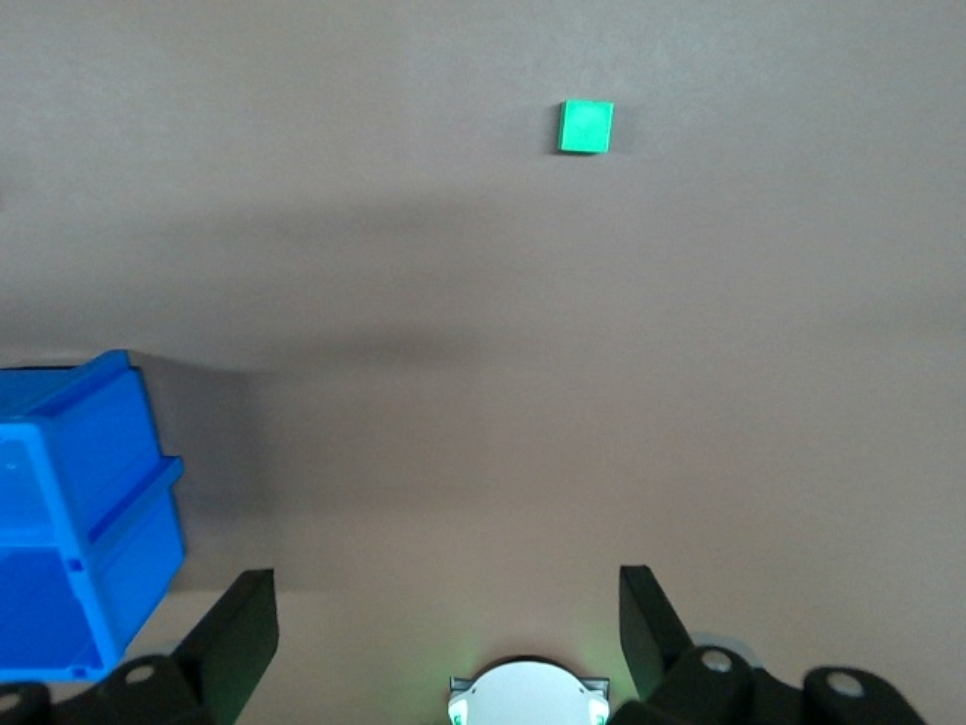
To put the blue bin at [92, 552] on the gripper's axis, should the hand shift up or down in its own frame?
Down.
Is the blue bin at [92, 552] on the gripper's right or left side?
Left.
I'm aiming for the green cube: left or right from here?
Right.
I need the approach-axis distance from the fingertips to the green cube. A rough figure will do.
Around 29cm.
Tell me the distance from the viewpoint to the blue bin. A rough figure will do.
Around 46cm.
